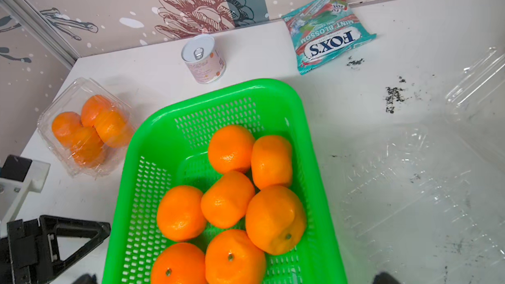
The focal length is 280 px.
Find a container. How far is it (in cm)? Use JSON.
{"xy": [90, 158], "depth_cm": 51.8}
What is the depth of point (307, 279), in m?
0.308
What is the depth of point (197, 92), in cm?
58.1
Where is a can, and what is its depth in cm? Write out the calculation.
Location: (204, 63)
Opposite edges: (193, 37), (213, 81)
Size in pixels = sqrt((213 - 193)^2 + (81 - 37)^2) = 48 px
Real size ≈ 9.4 cm
Distance = focal length * real size / size in pixels = 280 * 9.4 / 48 = 54.8 cm
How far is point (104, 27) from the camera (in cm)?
76.7
